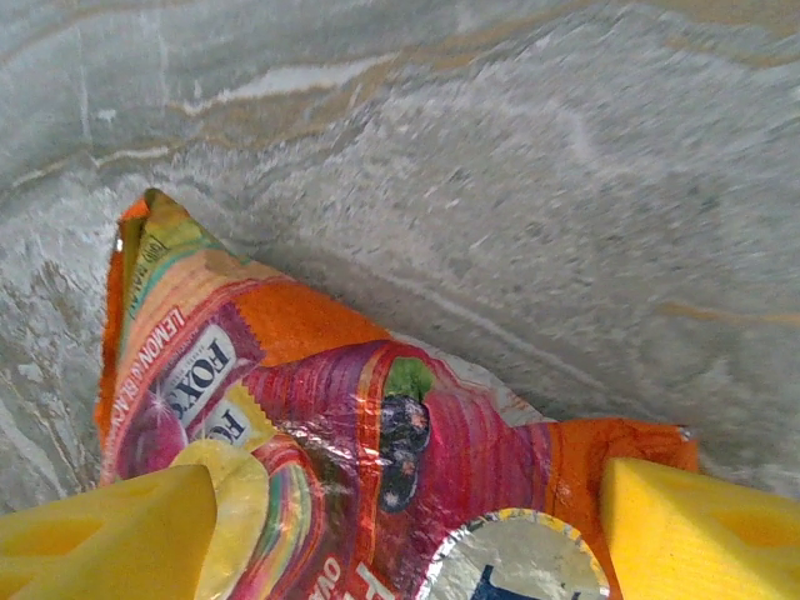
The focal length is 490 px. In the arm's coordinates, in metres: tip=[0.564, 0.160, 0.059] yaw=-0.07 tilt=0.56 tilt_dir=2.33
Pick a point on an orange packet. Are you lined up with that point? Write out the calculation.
Orange packet: pixel (375, 438)
Going straight down, the gripper lands at: (409, 483)
Error right in the picture: about -0.008 m
Error up in the picture: about 0.007 m
Picture right, in the arm's axes = (cos(yaw), sin(yaw)) = (cos(-0.07), sin(-0.07)) = (0.998, -0.070)
Picture up, in the arm's axes = (-sin(yaw), cos(yaw)) = (0.070, 0.998)
Move = error right * picture right + error up * picture up = -0.008 * (0.998, -0.070) + 0.007 * (0.070, 0.998) = (-0.007, 0.008) m
Goal = tip + move = (0.564, 0.160) + (-0.007, 0.008) = (0.557, 0.168) m
Length of the move = sqrt((-0.007)^2 + 0.008^2) = 0.011 m
Lined up (within 0.02 m)? 0.011 < 0.02, so yes
